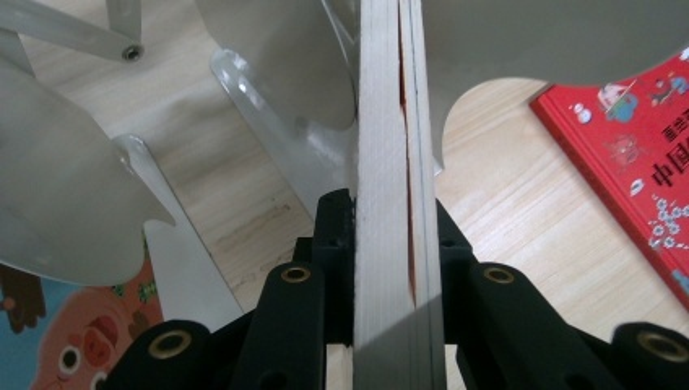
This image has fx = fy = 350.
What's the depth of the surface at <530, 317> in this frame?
Roughly 60 mm.

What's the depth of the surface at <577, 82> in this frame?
Roughly 108 mm.

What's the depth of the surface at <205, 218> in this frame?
Roughly 199 mm.

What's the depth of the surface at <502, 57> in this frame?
Roughly 127 mm.

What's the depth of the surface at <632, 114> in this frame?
Roughly 234 mm.

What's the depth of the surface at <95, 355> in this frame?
Roughly 135 mm.

